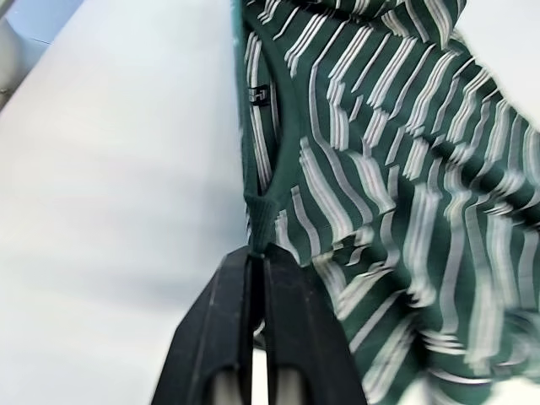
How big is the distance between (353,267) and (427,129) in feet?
0.45

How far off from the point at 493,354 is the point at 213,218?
19.9cm

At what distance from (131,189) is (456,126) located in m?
0.26

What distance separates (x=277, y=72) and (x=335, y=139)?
6.2 cm

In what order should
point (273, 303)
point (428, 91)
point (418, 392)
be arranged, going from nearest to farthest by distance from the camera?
point (273, 303) → point (418, 392) → point (428, 91)

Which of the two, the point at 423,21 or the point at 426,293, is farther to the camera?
the point at 423,21

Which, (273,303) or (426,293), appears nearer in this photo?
(273,303)

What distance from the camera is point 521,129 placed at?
23.2cm

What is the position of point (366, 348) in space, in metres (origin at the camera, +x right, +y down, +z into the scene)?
(0.060, 0.077, 0.156)

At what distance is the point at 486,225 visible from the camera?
0.628 ft

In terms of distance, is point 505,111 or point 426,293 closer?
point 426,293

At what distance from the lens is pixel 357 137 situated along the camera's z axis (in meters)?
0.19

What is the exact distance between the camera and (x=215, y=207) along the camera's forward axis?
0.570 ft

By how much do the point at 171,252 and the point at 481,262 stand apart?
0.681ft

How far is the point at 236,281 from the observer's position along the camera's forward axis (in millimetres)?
71

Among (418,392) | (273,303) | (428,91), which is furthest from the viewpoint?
(428,91)

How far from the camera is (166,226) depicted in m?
0.16

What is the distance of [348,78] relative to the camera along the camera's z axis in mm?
203

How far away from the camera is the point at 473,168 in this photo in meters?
0.21

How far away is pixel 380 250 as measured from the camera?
164mm

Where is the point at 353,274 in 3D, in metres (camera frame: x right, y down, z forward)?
(0.054, 0.033, 0.161)

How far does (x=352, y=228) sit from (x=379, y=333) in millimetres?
67

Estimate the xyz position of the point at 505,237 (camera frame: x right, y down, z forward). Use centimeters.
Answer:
(17.9, 1.1, 19.1)
